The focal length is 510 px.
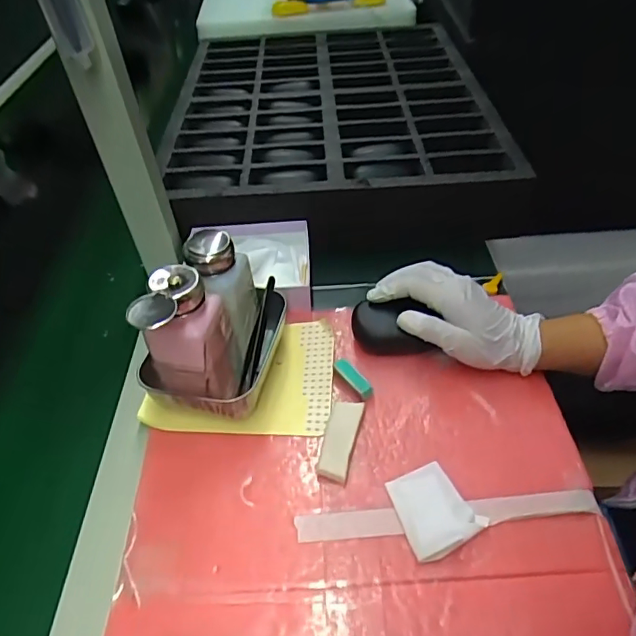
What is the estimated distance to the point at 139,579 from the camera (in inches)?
13.82

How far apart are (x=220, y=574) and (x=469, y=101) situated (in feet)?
2.080

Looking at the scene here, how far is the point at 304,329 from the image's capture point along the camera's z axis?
500 mm

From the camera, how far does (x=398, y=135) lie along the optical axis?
630 mm

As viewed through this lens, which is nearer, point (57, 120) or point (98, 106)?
point (98, 106)

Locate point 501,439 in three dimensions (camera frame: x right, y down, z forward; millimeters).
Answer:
(150, 99, 419)

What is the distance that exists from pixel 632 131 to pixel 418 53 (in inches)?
13.19

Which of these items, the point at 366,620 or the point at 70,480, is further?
the point at 70,480

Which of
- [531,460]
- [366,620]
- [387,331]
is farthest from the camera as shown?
[387,331]

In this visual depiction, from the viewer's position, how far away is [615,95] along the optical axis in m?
0.733

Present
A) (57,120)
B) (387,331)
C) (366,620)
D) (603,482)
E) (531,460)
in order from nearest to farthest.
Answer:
(366,620) < (531,460) < (387,331) < (603,482) < (57,120)

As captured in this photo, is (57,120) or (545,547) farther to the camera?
(57,120)

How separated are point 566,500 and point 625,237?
0.908m

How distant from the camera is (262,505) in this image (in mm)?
387

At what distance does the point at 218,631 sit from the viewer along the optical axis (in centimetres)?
32.8

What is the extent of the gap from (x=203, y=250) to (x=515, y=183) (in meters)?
0.360

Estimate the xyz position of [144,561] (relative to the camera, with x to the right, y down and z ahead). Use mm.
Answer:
(-122, 171, 361)

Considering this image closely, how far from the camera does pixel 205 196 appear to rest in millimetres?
549

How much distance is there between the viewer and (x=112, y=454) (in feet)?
2.181

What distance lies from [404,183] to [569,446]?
30.4cm

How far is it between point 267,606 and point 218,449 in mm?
130

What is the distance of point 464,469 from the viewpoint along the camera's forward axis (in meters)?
0.401

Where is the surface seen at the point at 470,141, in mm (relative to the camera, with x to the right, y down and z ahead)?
(181, -210, 611)
